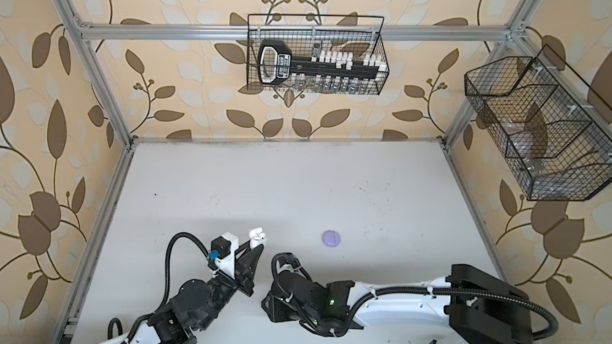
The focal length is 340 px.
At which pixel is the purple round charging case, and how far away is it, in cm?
(332, 238), 96.4 cm
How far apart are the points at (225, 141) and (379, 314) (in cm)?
83.7
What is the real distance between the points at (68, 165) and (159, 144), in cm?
33.9
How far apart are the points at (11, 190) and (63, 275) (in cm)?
29.3
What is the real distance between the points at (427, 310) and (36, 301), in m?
0.86
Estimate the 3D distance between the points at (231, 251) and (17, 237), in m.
0.49
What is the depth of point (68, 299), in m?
0.92
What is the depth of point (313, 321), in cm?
63.6
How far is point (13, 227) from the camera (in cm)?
73.7
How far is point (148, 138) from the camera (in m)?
1.27
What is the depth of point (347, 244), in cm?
96.3
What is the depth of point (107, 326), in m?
0.73
